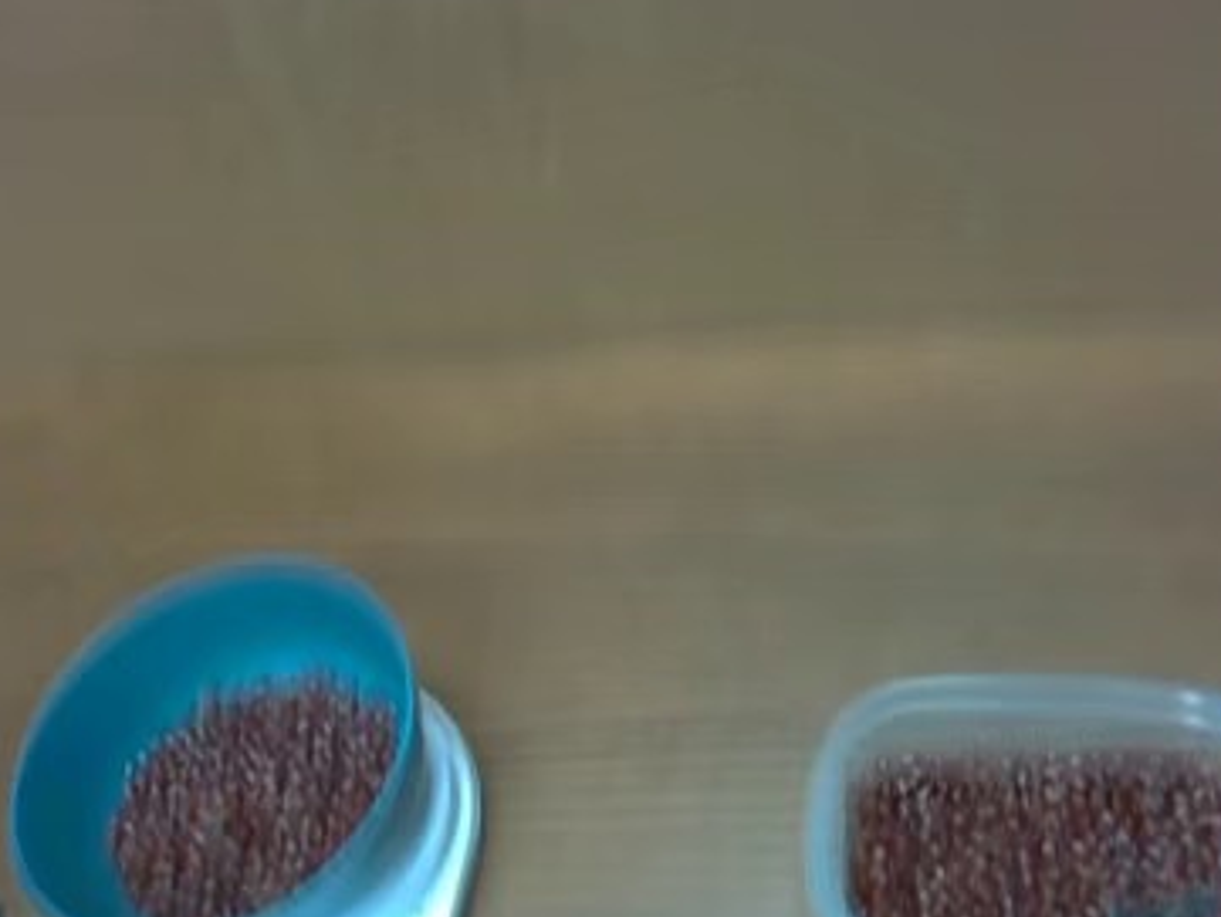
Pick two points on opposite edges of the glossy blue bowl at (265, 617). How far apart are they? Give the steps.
Actual size ≈ 15.8 cm
Opposite edges: (18, 754), (410, 754)
Size in the image = 410 - 18 = 392 px
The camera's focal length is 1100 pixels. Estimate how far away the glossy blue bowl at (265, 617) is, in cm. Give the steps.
Depth = focal length · actual size / size in the image = 1100 · 15.8 / 392 = 44.3 cm
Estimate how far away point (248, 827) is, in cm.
45.3
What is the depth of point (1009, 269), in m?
0.58
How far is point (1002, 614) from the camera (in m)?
0.50
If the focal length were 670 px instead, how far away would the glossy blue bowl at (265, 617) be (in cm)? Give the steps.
Depth = focal length · actual size / size in the image = 670 · 15.8 / 392 = 27.0 cm
